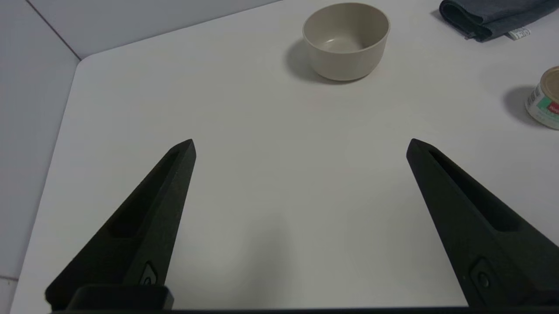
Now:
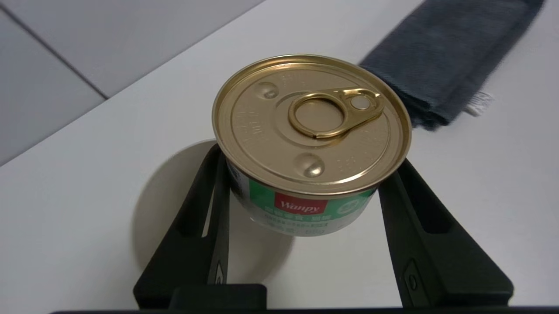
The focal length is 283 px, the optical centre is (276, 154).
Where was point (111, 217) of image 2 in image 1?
[268, 45]
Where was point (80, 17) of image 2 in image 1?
out of view
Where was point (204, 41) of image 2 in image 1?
out of view
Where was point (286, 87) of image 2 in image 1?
out of view
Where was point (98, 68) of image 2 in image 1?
out of view
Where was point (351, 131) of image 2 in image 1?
out of view
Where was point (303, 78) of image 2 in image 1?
out of view
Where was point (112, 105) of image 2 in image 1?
out of view
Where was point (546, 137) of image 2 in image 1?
out of view
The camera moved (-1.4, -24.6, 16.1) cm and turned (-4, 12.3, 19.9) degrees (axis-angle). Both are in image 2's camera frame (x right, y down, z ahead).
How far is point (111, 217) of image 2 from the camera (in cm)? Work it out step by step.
In image 1: (268, 45)
Lens distortion: small
With the camera's turn undone = (268, 45) rotated by (4, -12.3, -19.9) degrees = (162, 37)
Disparity in y = 37 - 217 = -180 px
Pixels from centre = 37 - 154 = -117 px
Depth = (focal length × move down - pixels from centre × move ahead) / disparity = (283 × (-24.6) - (-117) × 16.1) / (-180) = (-6961.8 - (-1883.7)) / (-180) = -5078.1 / (-180) = 28.2 cm
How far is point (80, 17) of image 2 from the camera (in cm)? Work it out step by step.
In image 1: out of view, so can't triangulate
Estimated depth ≈ 26.0 cm
